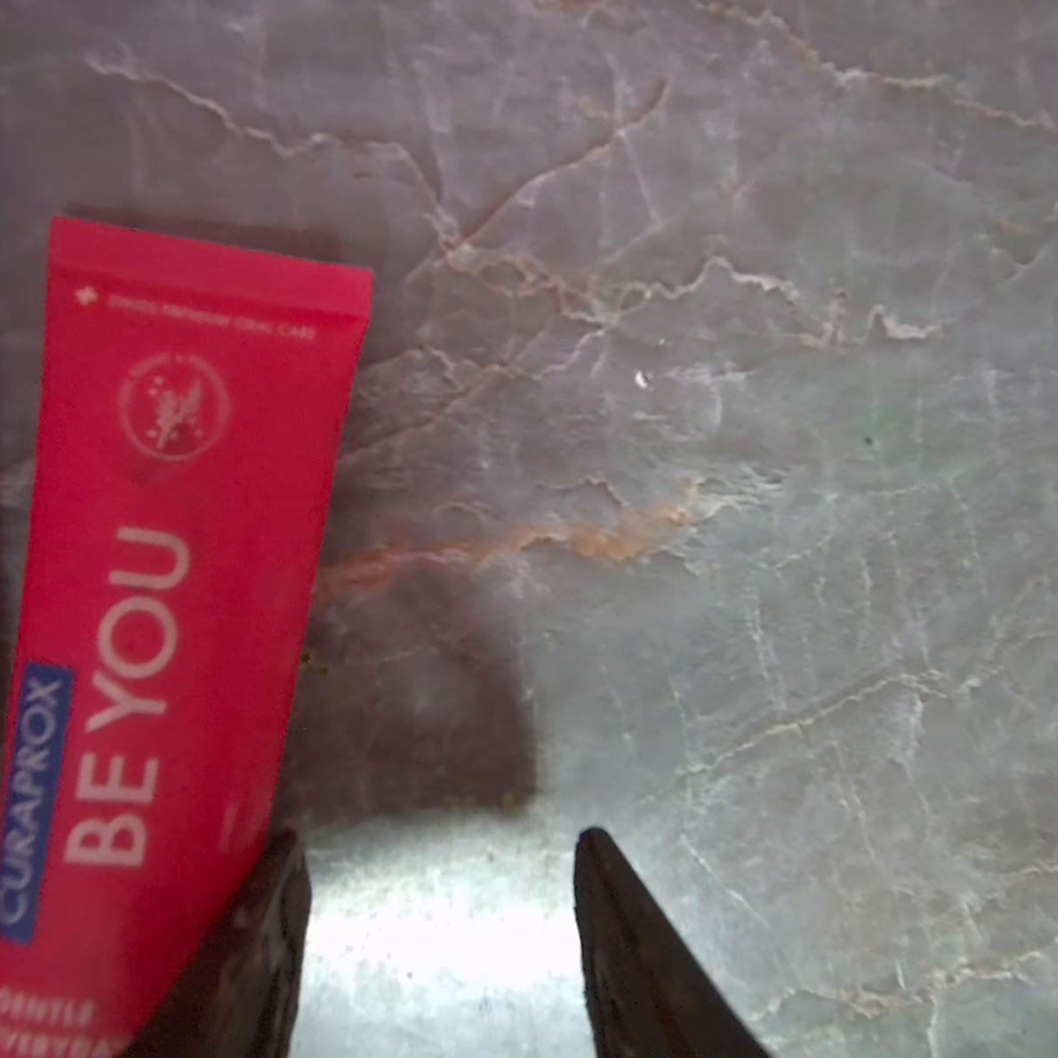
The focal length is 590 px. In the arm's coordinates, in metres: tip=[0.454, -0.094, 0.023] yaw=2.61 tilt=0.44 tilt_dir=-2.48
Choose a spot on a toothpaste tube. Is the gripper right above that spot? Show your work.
Toothpaste tube: pixel (262, 343)
Going straight down, the gripper lands at: (433, 826)
Gap right in the picture ~ -0.026 m
Gap up in the picture ~ 0.074 m
Picture right, in the arm's axes = (cos(yaw), sin(yaw)) = (cos(2.61), sin(2.61)) = (-0.862, 0.507)
Picture up, in the arm's axes = (-sin(yaw), cos(yaw)) = (-0.507, -0.862)
Move = gap right * picture right + gap up * picture up = -0.026 * (-0.862, 0.507) + 0.074 * (-0.507, -0.862) = (-0.015, -0.077) m
New position = tip + move = (0.454, -0.094) + (-0.015, -0.077) = (0.439, -0.171) m
Length of the move = sqrt((-0.015)**2 + (-0.077)**2) = 0.078 m
Lined up (within 0.02 m)? 0.078 >= 0.02, so no
